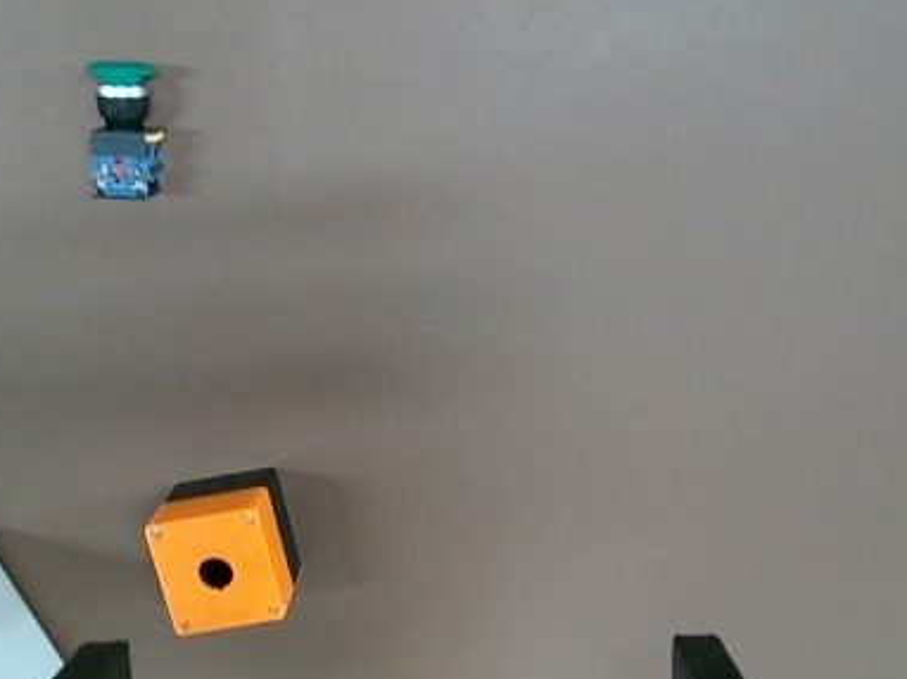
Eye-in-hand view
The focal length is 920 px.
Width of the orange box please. about 8.7 cm
